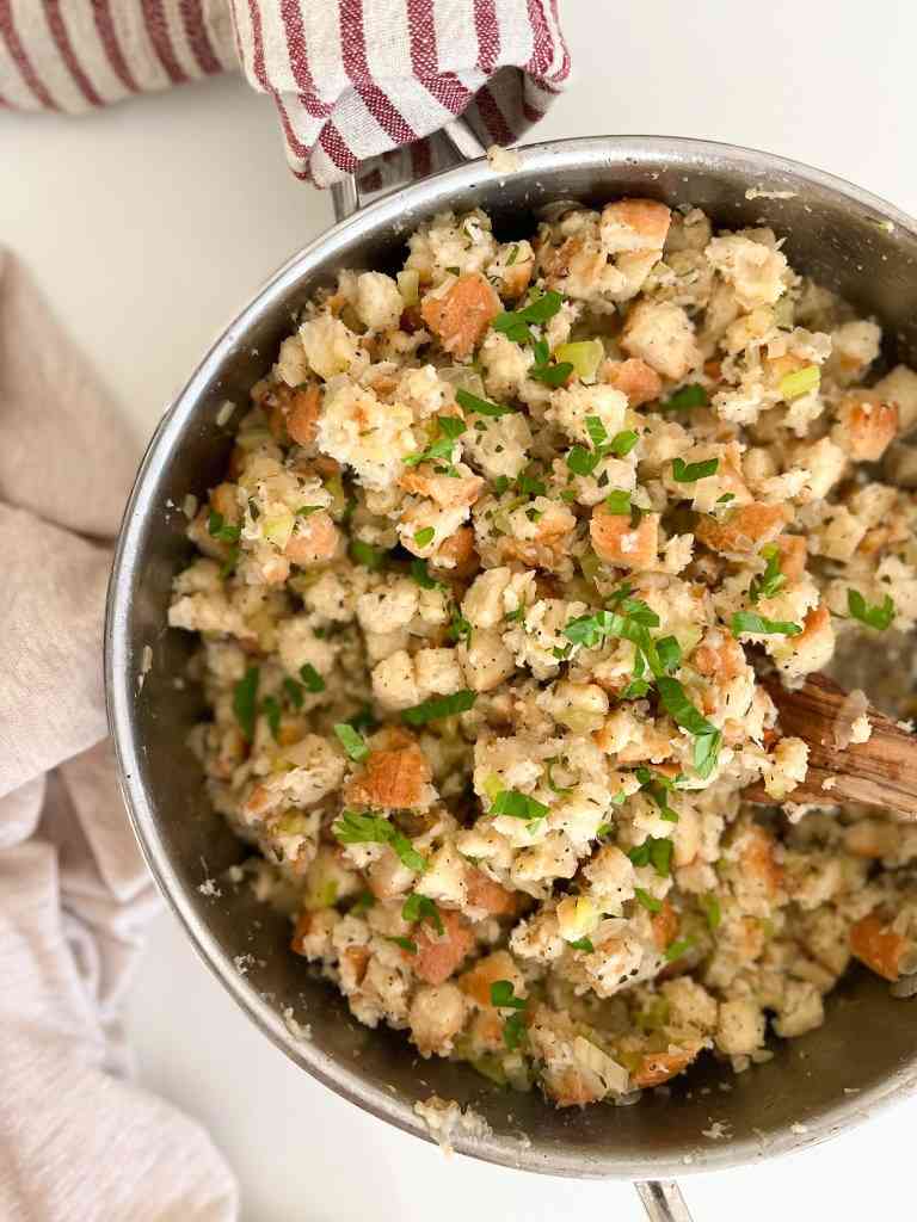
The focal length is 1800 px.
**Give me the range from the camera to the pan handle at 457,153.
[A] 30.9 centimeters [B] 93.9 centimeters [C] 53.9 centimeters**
C

